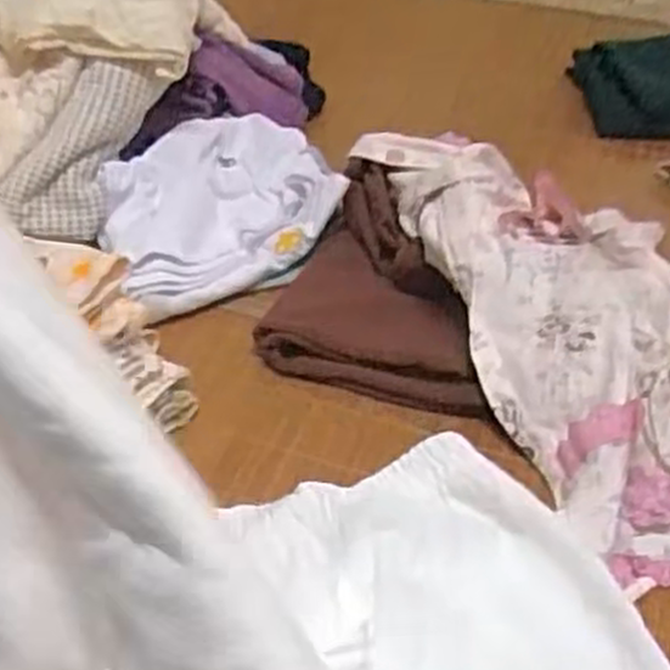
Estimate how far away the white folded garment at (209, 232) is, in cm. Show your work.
Endpoints: (127, 292), (345, 177)
Physical size ≈ 23.1 cm
Size in pixels = √((345 − 127)² + (292 − 177)²) = 246 px
Focal length ≈ 930 px
Depth = focal length × physical size ÷ size in pixels = 930 × 23.1 ÷ 246 = 87.3 cm
